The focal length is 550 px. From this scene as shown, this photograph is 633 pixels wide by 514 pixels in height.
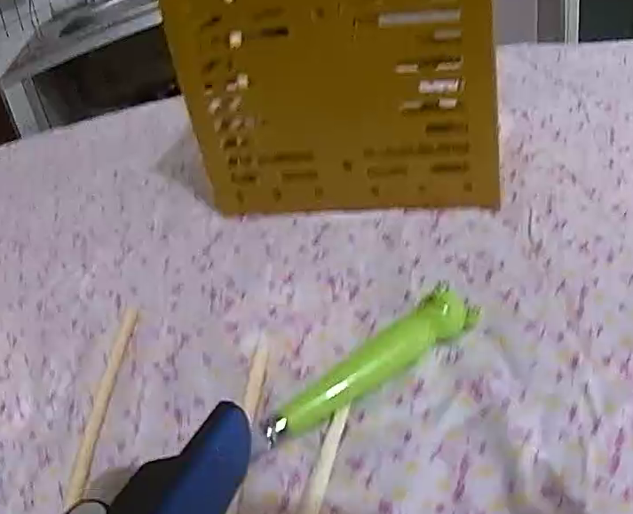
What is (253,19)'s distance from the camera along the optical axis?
0.225m

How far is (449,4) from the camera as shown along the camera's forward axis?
0.657 feet

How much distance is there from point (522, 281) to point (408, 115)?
89 mm

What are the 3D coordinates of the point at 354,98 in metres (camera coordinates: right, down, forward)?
(0.015, -0.071, 0.238)

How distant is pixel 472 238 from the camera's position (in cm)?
23.8

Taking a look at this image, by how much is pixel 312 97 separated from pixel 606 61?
0.264m

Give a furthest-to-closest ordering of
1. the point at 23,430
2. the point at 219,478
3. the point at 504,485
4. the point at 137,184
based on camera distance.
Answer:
the point at 137,184 → the point at 23,430 → the point at 504,485 → the point at 219,478

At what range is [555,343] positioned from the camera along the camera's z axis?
181 mm

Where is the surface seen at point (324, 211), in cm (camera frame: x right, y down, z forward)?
(0.4, -2.3, 28.2)

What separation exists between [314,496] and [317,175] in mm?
159

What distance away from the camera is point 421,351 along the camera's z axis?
0.619 feet

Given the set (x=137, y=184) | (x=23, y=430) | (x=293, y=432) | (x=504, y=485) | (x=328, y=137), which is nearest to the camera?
(x=504, y=485)

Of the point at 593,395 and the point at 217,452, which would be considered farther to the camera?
the point at 593,395

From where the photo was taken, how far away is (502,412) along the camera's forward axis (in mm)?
166

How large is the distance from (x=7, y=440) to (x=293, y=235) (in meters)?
0.170

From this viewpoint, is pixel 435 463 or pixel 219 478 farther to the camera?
pixel 435 463

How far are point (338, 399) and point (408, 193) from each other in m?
0.120

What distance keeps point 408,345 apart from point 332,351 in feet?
0.107

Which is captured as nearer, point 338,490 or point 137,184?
point 338,490

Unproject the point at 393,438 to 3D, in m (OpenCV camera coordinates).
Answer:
(0.023, 0.059, 0.171)

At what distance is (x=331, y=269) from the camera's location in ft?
0.799

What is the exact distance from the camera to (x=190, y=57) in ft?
0.804

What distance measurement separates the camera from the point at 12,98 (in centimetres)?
133.2
